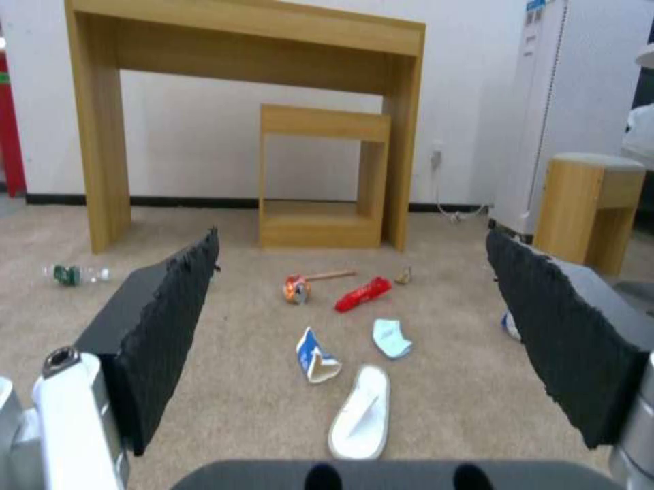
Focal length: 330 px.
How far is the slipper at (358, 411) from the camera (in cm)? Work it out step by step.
True size ≈ 10.3 cm
Endpoints: (340, 410), (388, 415)
Size in the image = sqrt((388 - 340)^2 + (415 - 410)^2) = 48 px
Depth = focal length * true size / size in the image = 330 * 10.3 / 48 = 70.8 cm
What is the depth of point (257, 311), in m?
1.04
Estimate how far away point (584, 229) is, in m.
1.39
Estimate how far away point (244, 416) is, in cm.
69.0
